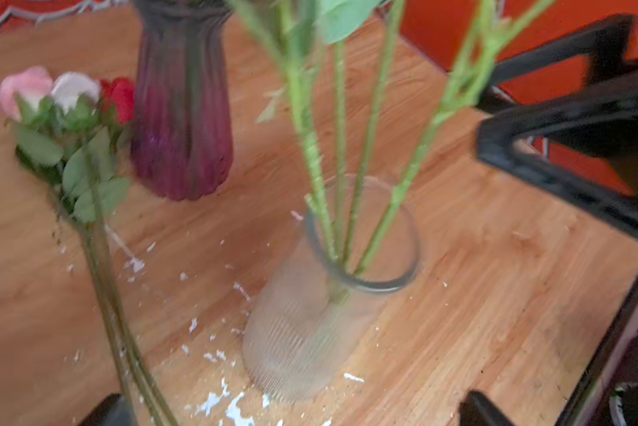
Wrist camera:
Q: Is more or less of the red rose @ x=120, y=89 found on the photo's left half than on its right half?
A: more
Q: If I slice the image with a vertical cut through the gripper, which piece, right or left, would not contain the red rose @ x=120, y=89?
A: right
